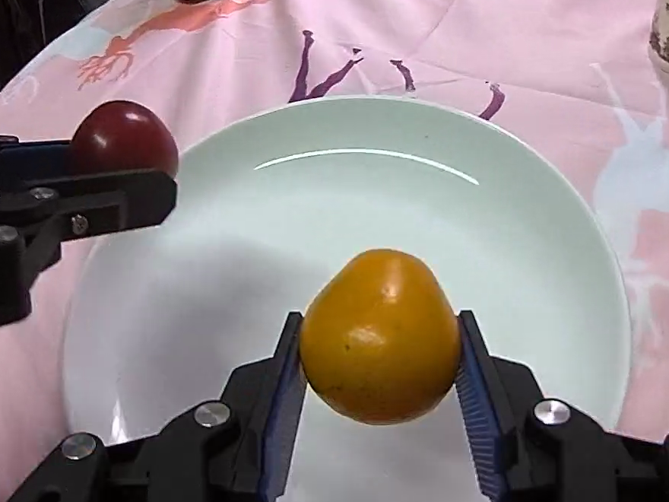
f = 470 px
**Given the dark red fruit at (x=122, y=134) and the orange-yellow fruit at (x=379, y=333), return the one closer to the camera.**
The orange-yellow fruit is closer to the camera.

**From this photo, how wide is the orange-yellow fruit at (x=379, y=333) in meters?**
Somewhere near 0.038 metres.

